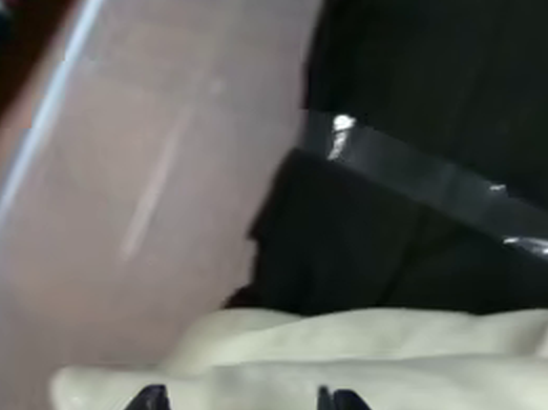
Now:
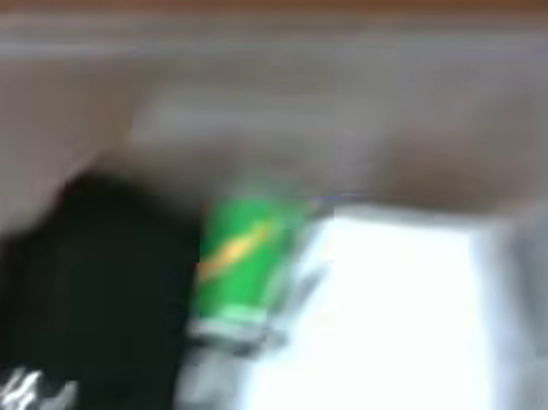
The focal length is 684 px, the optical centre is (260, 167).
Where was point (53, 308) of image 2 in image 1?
[438, 24]
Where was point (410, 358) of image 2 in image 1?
out of view
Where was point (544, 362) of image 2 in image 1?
out of view
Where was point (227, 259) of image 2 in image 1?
out of view
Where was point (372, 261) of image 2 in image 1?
out of view
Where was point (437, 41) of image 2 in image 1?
out of view
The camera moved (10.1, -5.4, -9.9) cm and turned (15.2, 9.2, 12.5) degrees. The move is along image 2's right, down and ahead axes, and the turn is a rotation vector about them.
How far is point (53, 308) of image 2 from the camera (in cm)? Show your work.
Same point in image 1: (438, 24)
Lens distortion: small
Corrected for the turn = (438, 24) rotated by (-15.2, -9.2, -12.5) degrees = (308, 186)
Parallax in x = 308 - 53 = 255 px
Pixels from centre = 308 - 260 = 48 px
Depth = (focal length * move right - pixels from centre * move ahead) / parallax = (684 * 10.1 - 48 * (-9.9)) / 255 = (6908.4 - (-475.2)) / 255 = 7383.6 / 255 = 29.0 cm
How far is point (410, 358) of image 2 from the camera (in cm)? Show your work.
Same point in image 1: out of view, so can't triangulate
Depth ~ 26.9 cm
